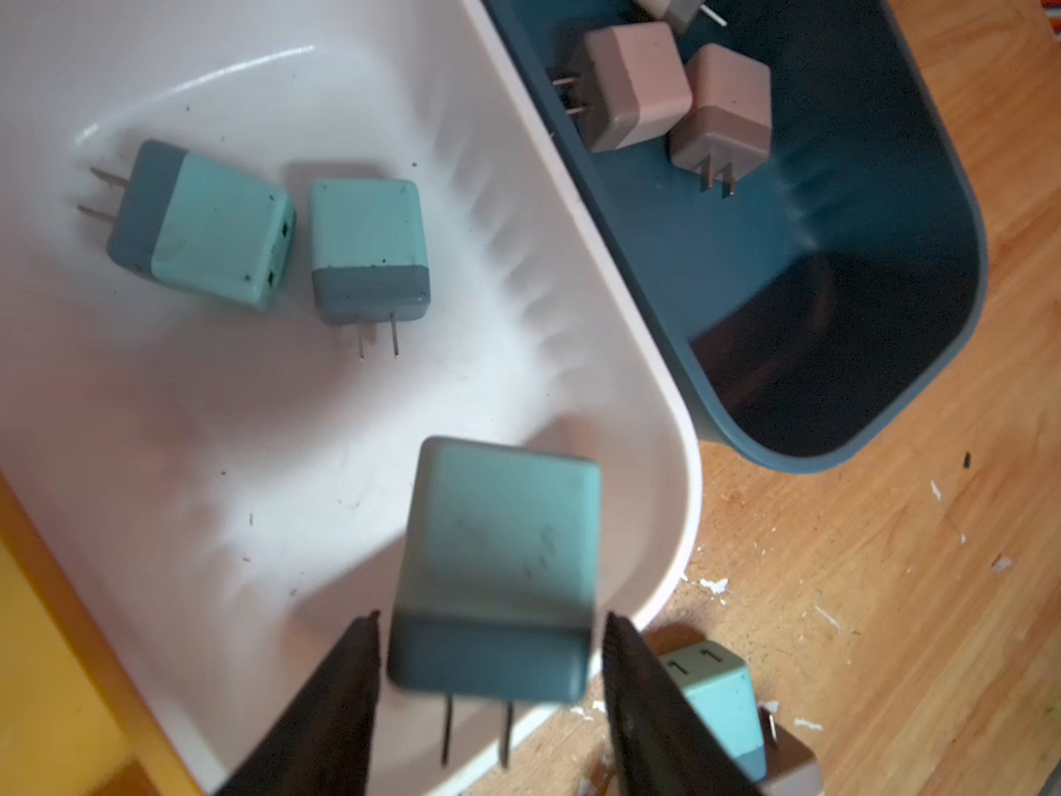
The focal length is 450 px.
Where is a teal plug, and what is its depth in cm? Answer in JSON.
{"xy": [202, 222], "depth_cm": 14.7}
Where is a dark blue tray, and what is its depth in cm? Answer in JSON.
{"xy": [808, 288], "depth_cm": 24.5}
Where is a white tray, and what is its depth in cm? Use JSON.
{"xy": [166, 416], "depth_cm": 16.2}
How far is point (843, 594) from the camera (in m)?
0.241
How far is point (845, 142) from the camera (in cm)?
22.4
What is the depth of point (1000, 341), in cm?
28.8
